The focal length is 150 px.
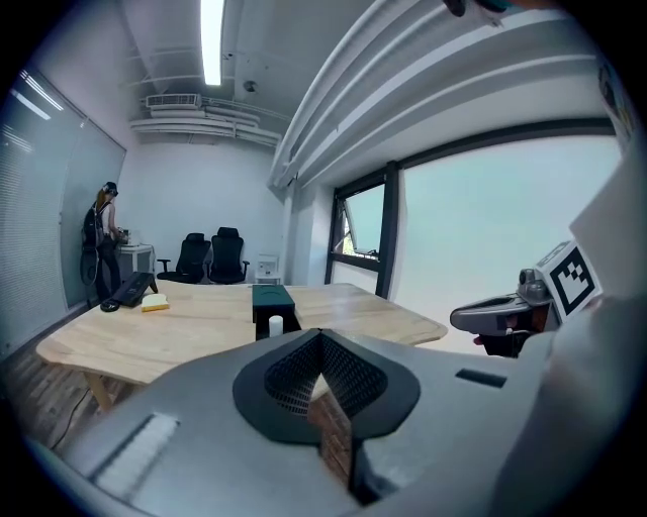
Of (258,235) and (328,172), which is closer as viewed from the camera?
(328,172)

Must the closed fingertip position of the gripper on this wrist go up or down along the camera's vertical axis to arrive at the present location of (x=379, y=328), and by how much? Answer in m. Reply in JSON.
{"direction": "down", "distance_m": 0.219}

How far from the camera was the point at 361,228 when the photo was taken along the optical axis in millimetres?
1896

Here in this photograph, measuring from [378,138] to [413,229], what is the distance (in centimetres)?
73.8

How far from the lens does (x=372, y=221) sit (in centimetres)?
167.4

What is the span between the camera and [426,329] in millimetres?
505

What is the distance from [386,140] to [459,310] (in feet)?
3.810

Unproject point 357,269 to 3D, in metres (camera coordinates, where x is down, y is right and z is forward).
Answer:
(0.139, 0.376, 1.622)

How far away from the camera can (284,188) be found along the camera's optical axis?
275.6 cm

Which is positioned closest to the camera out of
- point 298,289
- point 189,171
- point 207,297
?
point 207,297

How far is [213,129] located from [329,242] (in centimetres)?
261.3

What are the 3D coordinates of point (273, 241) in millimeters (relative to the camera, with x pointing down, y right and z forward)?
(-272, -920, 2780)

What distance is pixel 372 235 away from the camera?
174.2 centimetres

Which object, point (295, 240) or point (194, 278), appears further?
point (295, 240)

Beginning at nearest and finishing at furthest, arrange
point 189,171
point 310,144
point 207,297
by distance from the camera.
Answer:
point 207,297
point 310,144
point 189,171

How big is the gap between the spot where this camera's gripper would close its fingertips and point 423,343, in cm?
53.1

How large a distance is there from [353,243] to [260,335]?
183.4cm

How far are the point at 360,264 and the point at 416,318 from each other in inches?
35.99

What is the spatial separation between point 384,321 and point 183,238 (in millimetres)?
2984

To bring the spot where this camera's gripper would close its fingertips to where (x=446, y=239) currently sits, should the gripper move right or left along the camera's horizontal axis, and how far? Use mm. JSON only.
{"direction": "right", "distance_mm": 817}

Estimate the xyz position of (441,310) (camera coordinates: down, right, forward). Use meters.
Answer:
(0.369, 0.805, 0.852)

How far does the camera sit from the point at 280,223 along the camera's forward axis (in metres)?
2.808

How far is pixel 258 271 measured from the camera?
92.90 inches

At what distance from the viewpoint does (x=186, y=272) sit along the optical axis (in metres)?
1.802

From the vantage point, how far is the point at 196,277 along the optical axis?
6.003 ft

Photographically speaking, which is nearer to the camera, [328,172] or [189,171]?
[328,172]

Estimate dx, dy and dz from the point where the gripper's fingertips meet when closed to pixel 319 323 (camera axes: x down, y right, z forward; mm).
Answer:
(196, -18, 426)
